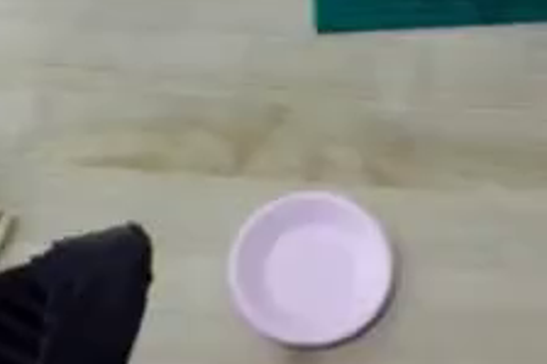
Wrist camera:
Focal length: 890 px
Query: need width of the pink plate
Result: approx. 82 mm
